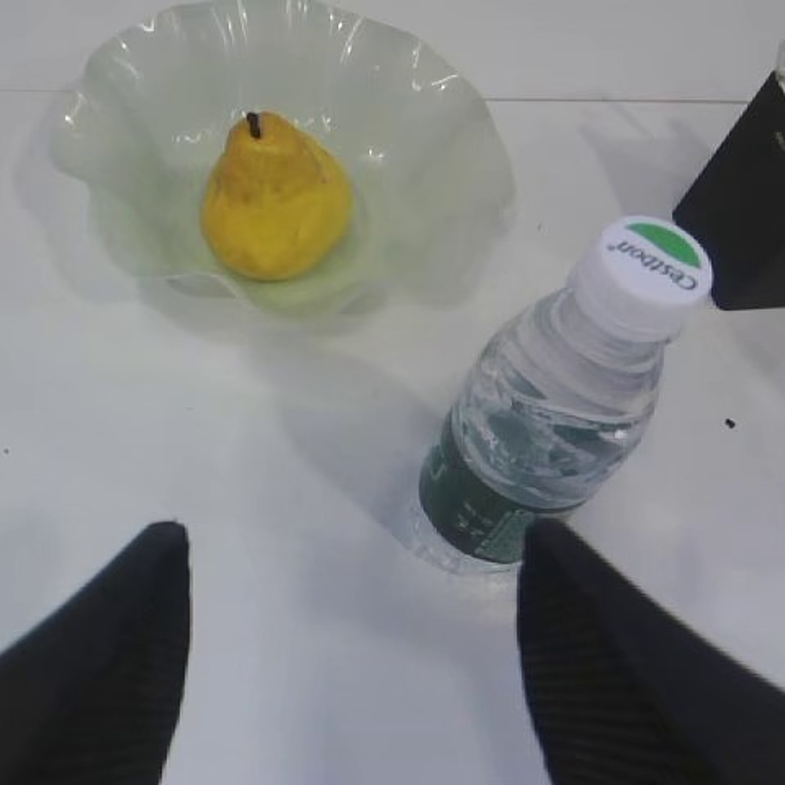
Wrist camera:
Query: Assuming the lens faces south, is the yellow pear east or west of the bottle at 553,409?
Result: east
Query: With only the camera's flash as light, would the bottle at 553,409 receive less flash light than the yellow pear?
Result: no
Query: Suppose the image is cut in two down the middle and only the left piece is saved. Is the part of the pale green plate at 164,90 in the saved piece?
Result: yes
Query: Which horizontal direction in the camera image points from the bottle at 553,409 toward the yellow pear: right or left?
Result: left
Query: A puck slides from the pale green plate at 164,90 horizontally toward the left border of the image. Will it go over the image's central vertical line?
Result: no
